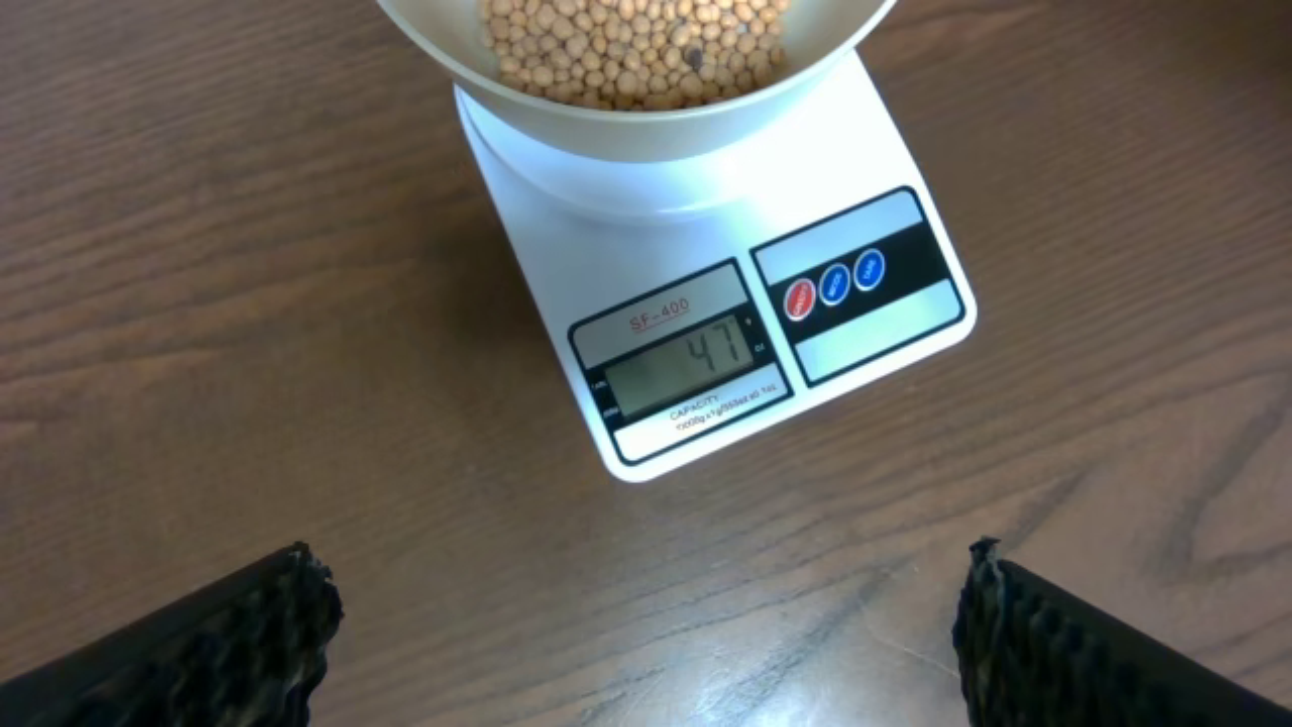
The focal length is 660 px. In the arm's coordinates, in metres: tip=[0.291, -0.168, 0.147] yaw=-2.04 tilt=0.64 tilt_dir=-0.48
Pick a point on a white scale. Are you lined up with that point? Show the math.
White scale: pixel (747, 275)
Going straight down, the gripper lands at: (642, 530)
Gap right in the picture ≈ 0.038 m
Gap up in the picture ≈ 0.093 m
Picture right, in the arm's axes = (cos(yaw), sin(yaw)) = (cos(-2.04), sin(-2.04)) = (-0.452, -0.892)
Picture up, in the arm's axes = (-sin(yaw), cos(yaw)) = (0.892, -0.452)
Move = gap right × picture right + gap up × picture up = 0.038 × (-0.452, -0.892) + 0.093 × (0.892, -0.452) = (0.066, -0.076) m
Goal = tip + move = (0.291, -0.168) + (0.066, -0.076) = (0.357, -0.244) m
Length of the move = √(0.066² + (-0.076)²) = 0.101 m
Lined up (within 0.02 m)? 0.101 ≥ 0.02, so no
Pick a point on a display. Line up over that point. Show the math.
Display: pixel (697, 356)
Going straight down, the gripper lands at: (642, 530)
Gap right in the picture ≈ 0.019 m
Gap up in the picture ≈ 0.064 m
Picture right, in the arm's axes = (cos(yaw), sin(yaw)) = (cos(-2.04), sin(-2.04)) = (-0.452, -0.892)
Picture up, in the arm's axes = (-sin(yaw), cos(yaw)) = (0.892, -0.452)
Move = gap right × picture right + gap up × picture up = 0.019 × (-0.452, -0.892) + 0.064 × (0.892, -0.452) = (0.049, -0.046) m
Goal = tip + move = (0.291, -0.168) + (0.049, -0.046) = (0.340, -0.214) m
Length of the move = √(0.049² + (-0.046)²) = 0.067 m
Lined up before the move (within 0.02 m)? 0.067 ≥ 0.02, so no
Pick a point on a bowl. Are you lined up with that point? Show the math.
Bowl: pixel (653, 132)
Going straight down, the gripper lands at: (642, 530)
Gap right in the picture ≈ 0.001 m
Gap up in the picture ≈ 0.107 m
Picture right, in the arm's axes = (cos(yaw), sin(yaw)) = (cos(-2.04), sin(-2.04)) = (-0.452, -0.892)
Picture up, in the arm's axes = (-sin(yaw), cos(yaw)) = (0.892, -0.452)
Move = gap right × picture right + gap up × picture up = 0.001 × (-0.452, -0.892) + 0.107 × (0.892, -0.452) = (0.095, -0.049) m
Goal = tip + move = (0.291, -0.168) + (0.095, -0.049) = (0.386, -0.217) m
Length of the move = √(0.095² + (-0.049)²) = 0.107 m
Lined up (within 0.02 m)? 0.107 ≥ 0.02, so no
